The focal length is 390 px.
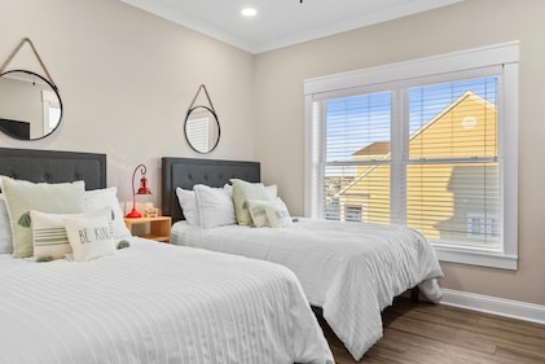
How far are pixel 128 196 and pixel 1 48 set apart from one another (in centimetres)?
146

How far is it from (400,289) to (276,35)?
122 inches

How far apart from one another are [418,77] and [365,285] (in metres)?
2.19

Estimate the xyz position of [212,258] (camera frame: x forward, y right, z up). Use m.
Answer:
(2.05, -0.32, -0.40)

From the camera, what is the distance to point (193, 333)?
1.37m

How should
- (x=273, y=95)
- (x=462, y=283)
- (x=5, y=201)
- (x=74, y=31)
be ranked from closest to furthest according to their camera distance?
(x=5, y=201)
(x=74, y=31)
(x=462, y=283)
(x=273, y=95)

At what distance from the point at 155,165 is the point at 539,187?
325cm

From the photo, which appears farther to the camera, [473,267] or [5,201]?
[473,267]

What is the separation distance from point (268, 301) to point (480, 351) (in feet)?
5.81

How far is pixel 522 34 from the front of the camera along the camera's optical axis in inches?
127

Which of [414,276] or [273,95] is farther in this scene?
[273,95]

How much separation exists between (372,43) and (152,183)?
2603 millimetres

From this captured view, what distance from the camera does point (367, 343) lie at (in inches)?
97.2

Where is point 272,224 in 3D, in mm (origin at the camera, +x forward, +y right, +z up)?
(3427, -7, -372)

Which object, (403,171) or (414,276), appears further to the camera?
(403,171)

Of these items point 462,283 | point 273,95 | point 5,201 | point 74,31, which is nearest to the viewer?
point 5,201

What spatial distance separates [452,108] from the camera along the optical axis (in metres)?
3.59

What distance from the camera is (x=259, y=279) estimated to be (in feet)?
5.73

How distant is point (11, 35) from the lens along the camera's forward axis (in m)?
2.60

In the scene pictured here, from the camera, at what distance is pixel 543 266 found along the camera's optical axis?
3.18 meters

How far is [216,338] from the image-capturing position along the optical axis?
1.46 metres

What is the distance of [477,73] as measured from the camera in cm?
343

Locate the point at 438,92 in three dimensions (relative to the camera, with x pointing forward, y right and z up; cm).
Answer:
(365, 152, 83)
